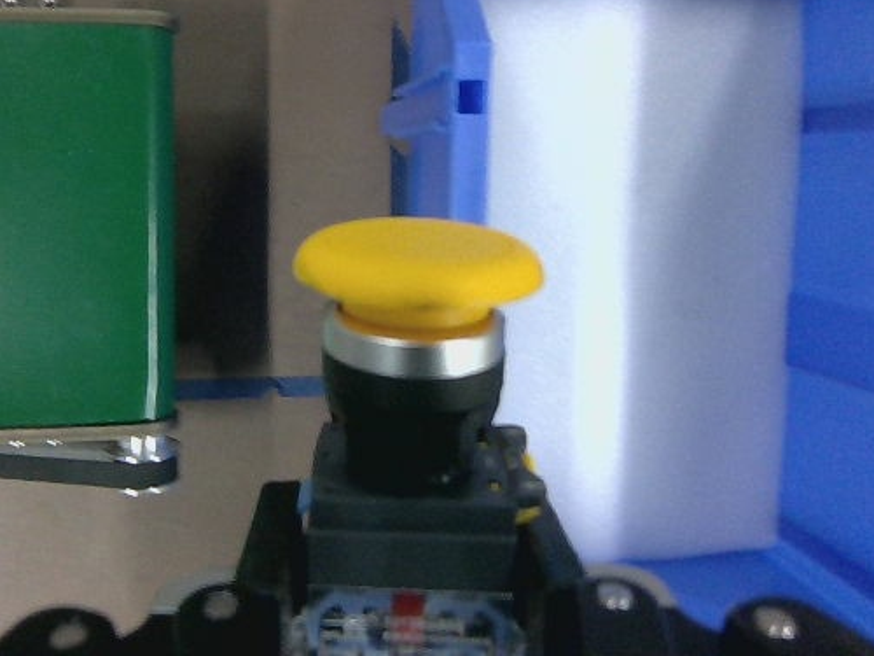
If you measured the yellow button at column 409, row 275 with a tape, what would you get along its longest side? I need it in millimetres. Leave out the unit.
43
